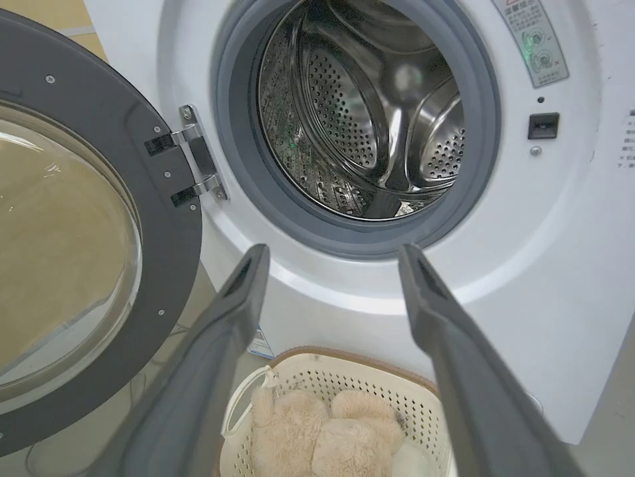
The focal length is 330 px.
Tell me the distance from the viewpoint to point [400, 362]. Give it in cm.
=> Roughly 49.2 centimeters from the viewpoint.
If I'm looking through this camera, how far away is point [309, 79] in cm?
=> Depth: 73.9 centimeters.
Point [248, 120] or point [111, 416], farther from camera?
=> The more distant is point [111, 416].
distance from camera to point [423, 450] in cm?
=> The camera is 48.2 centimeters from point [423, 450].
Report the depth value at point [307, 50]. Give it in cm.
=> Depth: 70.6 centimeters.
